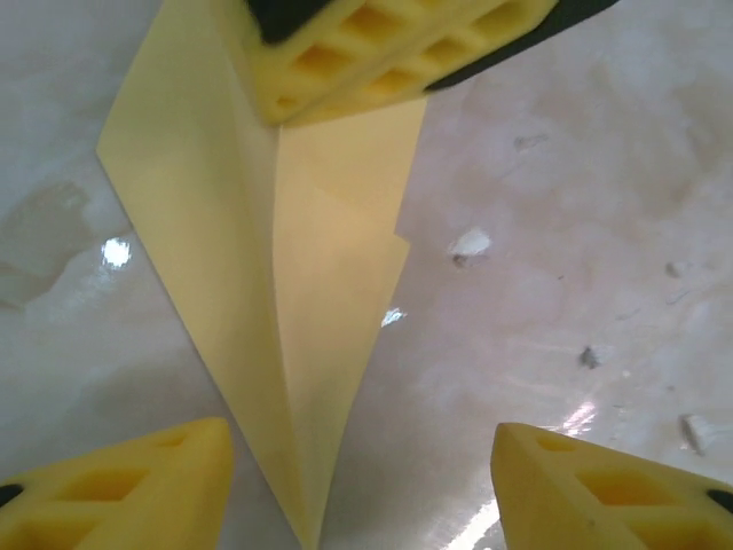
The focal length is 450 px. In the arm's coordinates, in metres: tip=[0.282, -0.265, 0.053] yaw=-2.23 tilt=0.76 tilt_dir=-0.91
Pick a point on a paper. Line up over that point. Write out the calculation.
Paper: at (266, 224)
Where the gripper would land: (331, 433)
Error right in the picture: about -0.022 m
Error up in the picture: about 0.061 m
Picture right, in the arm's axes = (cos(yaw), sin(yaw)) = (cos(-2.23), sin(-2.23)) = (-0.612, -0.790)
Picture up, in the arm's axes = (-sin(yaw), cos(yaw)) = (0.790, -0.612)
Move = error right * picture right + error up * picture up = -0.022 * (-0.612, -0.790) + 0.061 * (0.790, -0.612) = (0.062, -0.020) m
Goal = tip + move = (0.282, -0.265) + (0.062, -0.020) = (0.344, -0.285) m
Distance to move = sqrt(0.062^2 + (-0.020)^2) = 0.065 m
Lined up to begin with (within 0.02 m)? 0.065 >= 0.02, so no
